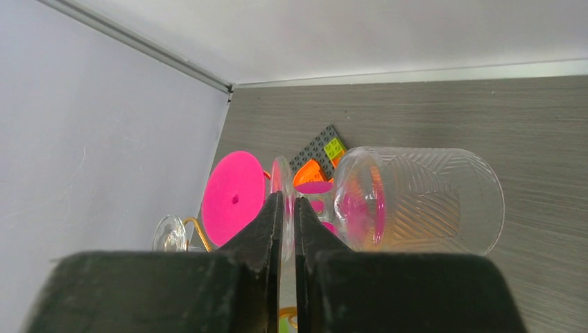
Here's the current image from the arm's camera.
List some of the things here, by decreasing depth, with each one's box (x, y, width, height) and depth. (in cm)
1. gray perforated plate: [289, 125, 54, 55]; 62.1 cm
2. yellow-green block: [323, 137, 22, 24]; 57.0 cm
3. pink round disc: [202, 151, 64, 95]; 23.2 cm

